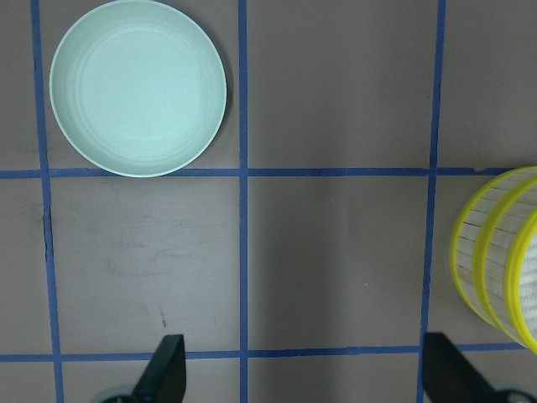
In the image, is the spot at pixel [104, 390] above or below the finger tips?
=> below
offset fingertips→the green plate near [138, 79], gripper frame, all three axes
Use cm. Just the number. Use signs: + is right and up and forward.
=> (-17.1, +17.2, +32.5)
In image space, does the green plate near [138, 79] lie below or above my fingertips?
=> above
